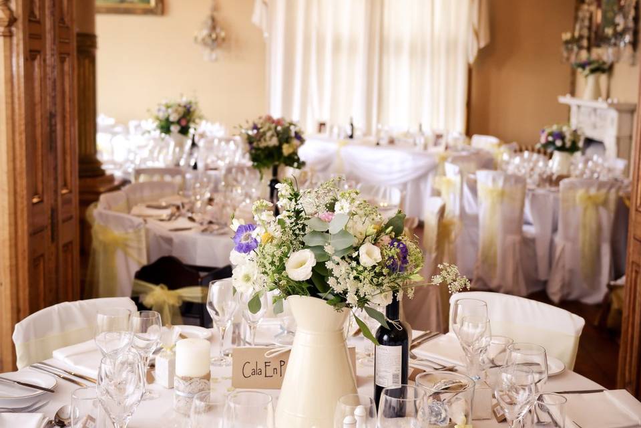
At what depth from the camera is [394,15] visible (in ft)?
36.4

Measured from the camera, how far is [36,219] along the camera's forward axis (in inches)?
142

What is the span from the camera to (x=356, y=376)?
2.21 m

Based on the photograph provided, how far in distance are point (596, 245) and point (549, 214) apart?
0.43 m

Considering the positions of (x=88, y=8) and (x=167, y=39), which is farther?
(x=167, y=39)

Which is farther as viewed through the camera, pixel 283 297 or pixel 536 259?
pixel 536 259

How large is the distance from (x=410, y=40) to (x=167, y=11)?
135 inches

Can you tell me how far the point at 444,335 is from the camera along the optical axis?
102 inches

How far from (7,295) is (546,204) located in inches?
164

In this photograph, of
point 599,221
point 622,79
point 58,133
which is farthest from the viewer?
point 622,79

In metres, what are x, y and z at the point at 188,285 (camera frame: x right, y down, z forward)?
(-0.64, 0.35, 3.91)

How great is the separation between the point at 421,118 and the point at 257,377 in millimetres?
9490

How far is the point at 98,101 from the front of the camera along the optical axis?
37.0 feet

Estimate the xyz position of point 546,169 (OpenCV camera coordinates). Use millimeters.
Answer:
(1896, -373, 6727)

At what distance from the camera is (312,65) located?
36.0 ft

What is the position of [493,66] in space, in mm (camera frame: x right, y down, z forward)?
(2335, -1984, 10805)

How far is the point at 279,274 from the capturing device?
1.71 m

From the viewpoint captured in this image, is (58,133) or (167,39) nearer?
(58,133)

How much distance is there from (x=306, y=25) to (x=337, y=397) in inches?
379

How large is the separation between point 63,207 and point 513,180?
135 inches

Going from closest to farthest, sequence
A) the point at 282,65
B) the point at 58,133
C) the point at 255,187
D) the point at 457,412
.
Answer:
the point at 457,412
the point at 58,133
the point at 255,187
the point at 282,65

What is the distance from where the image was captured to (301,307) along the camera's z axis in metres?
1.72

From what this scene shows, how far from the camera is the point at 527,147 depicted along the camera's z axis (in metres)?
10.7
